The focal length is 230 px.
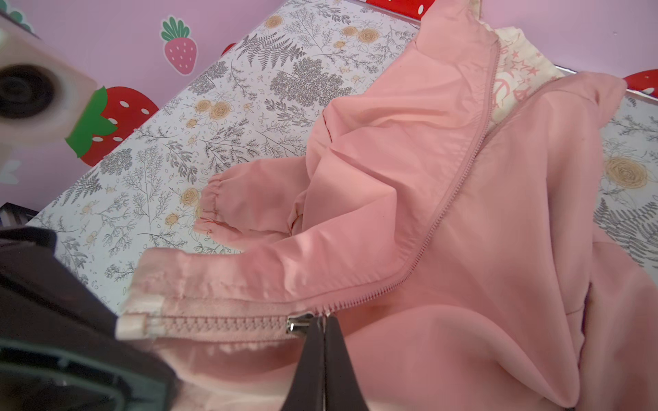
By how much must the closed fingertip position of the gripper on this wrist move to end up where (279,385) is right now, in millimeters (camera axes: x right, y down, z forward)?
(-19, 26, 7)

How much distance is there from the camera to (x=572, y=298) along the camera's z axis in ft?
0.60

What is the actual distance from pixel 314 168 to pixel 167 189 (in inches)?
9.92

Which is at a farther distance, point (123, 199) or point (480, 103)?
point (123, 199)

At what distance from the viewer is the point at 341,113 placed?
1.042 ft

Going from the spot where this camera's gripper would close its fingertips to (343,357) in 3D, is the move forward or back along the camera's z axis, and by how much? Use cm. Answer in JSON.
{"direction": "back", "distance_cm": 2.4}

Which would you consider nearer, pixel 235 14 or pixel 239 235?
pixel 239 235

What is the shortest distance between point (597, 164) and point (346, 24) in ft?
1.49

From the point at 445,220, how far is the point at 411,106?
147mm

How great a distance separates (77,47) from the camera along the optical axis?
380 millimetres

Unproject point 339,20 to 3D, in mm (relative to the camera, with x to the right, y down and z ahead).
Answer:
(30, -351, 480)

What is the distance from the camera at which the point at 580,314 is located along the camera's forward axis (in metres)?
0.18

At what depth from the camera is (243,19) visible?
0.55 metres

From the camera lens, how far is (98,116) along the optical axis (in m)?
0.44

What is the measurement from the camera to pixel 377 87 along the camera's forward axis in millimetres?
335

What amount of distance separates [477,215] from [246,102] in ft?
1.31

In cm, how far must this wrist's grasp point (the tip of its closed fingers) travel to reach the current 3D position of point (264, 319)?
3.1

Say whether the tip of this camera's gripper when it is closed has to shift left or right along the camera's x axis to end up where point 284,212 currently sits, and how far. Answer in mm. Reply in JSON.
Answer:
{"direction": "left", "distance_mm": 54}

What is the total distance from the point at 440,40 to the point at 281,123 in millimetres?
255

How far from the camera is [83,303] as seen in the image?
0.268 ft

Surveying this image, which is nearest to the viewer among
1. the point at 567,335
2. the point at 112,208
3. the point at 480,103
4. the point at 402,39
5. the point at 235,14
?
the point at 567,335

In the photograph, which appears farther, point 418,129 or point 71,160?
point 71,160

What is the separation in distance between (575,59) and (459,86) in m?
0.23

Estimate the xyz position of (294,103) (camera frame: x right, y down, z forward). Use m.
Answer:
(-0.054, -0.161, 0.407)

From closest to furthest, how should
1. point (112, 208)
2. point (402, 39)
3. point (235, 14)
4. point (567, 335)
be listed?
1. point (567, 335)
2. point (112, 208)
3. point (402, 39)
4. point (235, 14)

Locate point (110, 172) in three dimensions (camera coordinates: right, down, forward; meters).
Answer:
(-0.379, -0.047, 0.408)

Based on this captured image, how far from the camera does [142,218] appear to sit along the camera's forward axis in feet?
1.18
